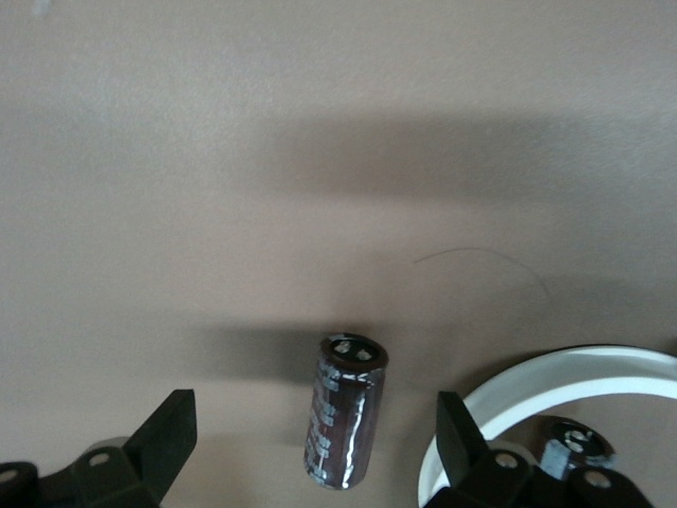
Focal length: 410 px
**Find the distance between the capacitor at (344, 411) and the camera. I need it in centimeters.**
roughly 16.7cm

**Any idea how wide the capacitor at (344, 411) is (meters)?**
roughly 0.029m

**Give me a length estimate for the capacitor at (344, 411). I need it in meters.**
roughly 0.067m

